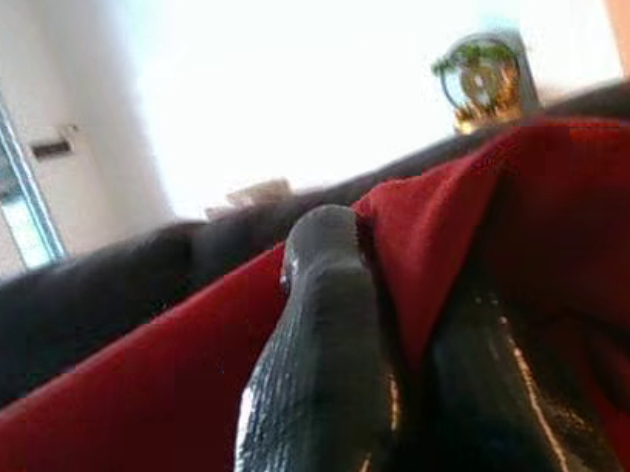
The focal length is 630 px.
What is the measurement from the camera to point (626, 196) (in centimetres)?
7.2

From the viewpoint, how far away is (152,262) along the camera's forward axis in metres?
0.871

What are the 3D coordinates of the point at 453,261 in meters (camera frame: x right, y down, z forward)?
(0.015, 0.003, 0.065)

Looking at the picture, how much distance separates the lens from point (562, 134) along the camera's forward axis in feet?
0.236

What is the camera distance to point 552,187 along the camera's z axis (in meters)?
0.073

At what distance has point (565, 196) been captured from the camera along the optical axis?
0.239 feet

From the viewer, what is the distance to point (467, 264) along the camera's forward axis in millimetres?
67

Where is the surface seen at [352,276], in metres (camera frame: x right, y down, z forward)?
(0.004, 0.004, 0.064)

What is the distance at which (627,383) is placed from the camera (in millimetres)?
75

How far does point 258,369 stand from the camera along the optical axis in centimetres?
6.0

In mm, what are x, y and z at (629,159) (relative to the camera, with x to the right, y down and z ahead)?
(37, -9, 72)

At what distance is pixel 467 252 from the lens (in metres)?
0.067

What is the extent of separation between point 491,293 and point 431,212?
11 mm

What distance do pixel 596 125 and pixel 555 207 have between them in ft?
0.035
